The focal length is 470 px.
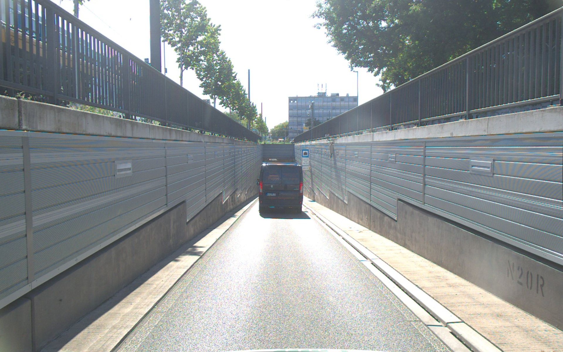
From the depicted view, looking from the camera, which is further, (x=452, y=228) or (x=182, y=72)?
(x=182, y=72)

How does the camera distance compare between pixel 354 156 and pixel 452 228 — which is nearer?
pixel 452 228

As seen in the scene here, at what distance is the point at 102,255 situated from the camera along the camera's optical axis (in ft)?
18.2

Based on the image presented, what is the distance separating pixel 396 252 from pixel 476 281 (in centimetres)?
313

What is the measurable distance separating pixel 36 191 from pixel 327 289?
13.1 feet

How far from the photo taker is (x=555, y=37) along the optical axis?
5184 mm

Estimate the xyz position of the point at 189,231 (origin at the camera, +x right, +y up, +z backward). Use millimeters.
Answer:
(-2257, -1283, -11028)

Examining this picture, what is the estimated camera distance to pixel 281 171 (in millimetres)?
20959

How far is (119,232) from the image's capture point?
6.06 metres

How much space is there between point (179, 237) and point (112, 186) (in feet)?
13.6

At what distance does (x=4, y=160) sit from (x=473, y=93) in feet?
21.0

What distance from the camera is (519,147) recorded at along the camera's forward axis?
5557 mm

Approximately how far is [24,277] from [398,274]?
5.46 m

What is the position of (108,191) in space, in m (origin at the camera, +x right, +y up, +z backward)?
(-2.14, -0.21, -5.69)

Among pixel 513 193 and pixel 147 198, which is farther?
pixel 147 198

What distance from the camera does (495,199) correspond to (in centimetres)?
613

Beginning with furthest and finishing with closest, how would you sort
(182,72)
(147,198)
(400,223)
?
(182,72), (400,223), (147,198)

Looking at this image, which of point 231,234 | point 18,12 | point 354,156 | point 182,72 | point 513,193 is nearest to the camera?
point 18,12

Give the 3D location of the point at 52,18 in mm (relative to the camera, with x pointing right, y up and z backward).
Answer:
(-2347, 1475, -4745)

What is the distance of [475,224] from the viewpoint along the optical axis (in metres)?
6.77

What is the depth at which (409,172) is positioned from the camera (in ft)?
33.0

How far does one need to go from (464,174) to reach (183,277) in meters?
4.49

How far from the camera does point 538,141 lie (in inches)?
203
